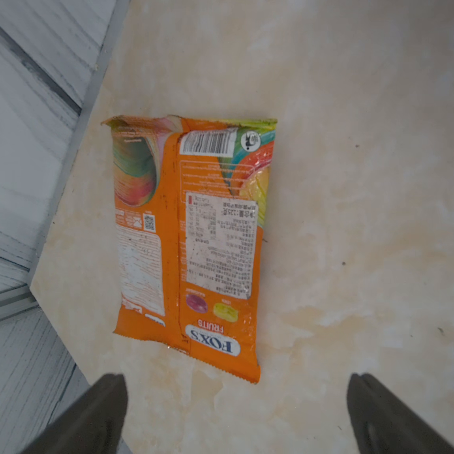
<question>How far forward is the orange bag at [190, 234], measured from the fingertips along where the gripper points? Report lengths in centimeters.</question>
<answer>8.9 centimeters in the pointing direction.</answer>
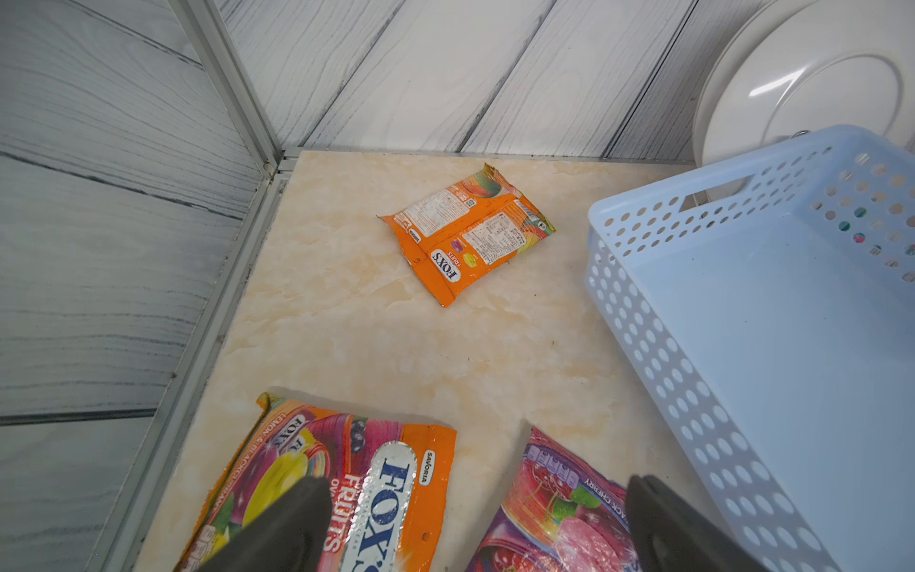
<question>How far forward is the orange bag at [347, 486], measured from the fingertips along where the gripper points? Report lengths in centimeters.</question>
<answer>8.3 centimeters in the pointing direction.</answer>
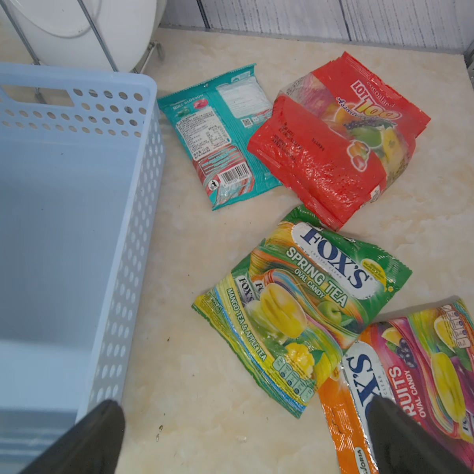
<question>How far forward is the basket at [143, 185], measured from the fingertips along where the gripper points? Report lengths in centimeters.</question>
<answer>17.0 centimeters in the pointing direction.</answer>
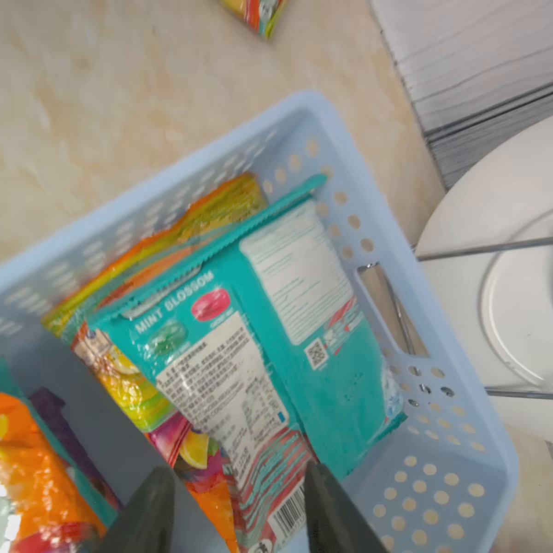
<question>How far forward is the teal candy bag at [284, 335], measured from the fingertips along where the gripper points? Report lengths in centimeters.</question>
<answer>6.7 centimeters in the pointing direction.</answer>
